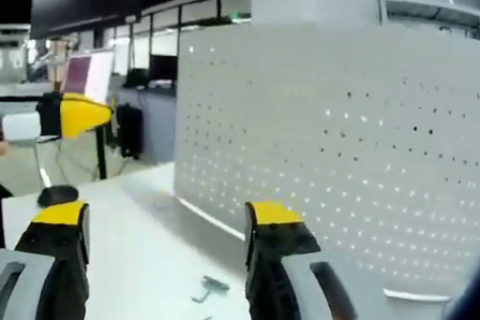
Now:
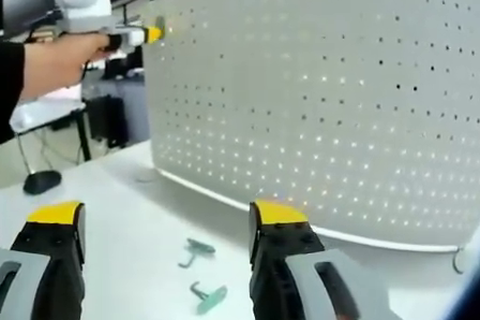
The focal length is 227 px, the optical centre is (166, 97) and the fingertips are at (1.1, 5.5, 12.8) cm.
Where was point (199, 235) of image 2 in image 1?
[215, 272]
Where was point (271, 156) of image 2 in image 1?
[286, 186]
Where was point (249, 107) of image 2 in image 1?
[268, 139]
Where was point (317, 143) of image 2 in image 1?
[332, 177]
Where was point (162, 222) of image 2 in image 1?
[178, 254]
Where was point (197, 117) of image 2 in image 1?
[219, 145]
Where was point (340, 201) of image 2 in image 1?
[346, 234]
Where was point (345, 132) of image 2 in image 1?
[360, 169]
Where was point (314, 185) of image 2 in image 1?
[323, 216]
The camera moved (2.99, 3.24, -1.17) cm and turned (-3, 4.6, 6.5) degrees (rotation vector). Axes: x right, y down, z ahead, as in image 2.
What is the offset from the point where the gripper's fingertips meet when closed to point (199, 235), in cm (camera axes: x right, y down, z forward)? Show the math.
In image 1: (215, 272)
Lens distortion: too large to triangulate
Depth by eye ≈ 29.7 cm
Right of the camera ≈ 5.1 cm
Down from the camera ≈ 20.8 cm
Offset = (right, down, depth) − fingertips = (5.1, 20.8, 29.7) − (1.1, 5.5, 12.8) = (4.0, 15.3, 16.9) cm
Between the fingers? no
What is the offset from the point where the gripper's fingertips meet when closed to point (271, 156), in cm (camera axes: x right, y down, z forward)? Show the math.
In image 1: (286, 186)
Lens distortion: too large to triangulate
Depth by eye ≈ 29.7 cm
Right of the camera ≈ 15.3 cm
Down from the camera ≈ 8.5 cm
Offset = (right, down, depth) − fingertips = (15.3, 8.5, 29.7) − (1.1, 5.5, 12.8) = (14.2, 3.0, 16.9) cm
Between the fingers? no
